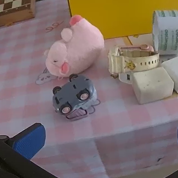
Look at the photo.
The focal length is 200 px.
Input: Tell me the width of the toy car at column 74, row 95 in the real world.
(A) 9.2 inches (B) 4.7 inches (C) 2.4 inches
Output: C
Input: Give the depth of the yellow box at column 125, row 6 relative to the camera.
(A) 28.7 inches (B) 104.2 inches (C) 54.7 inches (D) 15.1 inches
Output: D
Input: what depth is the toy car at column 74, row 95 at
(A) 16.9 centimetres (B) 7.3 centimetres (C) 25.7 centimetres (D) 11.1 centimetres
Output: C
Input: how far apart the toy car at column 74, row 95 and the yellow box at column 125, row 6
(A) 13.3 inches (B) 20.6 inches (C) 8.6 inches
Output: C
